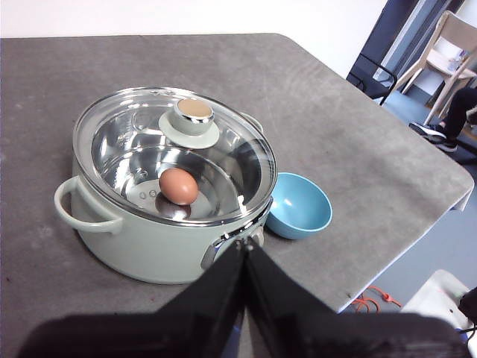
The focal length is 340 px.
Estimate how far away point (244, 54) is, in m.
0.982
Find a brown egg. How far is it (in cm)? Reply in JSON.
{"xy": [178, 186], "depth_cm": 43.2}
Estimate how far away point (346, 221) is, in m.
0.608
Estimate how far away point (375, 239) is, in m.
0.597
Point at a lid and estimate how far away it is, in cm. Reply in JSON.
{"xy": [246, 160], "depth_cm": 47.2}
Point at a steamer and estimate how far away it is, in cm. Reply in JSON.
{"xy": [141, 248], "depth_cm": 35.1}
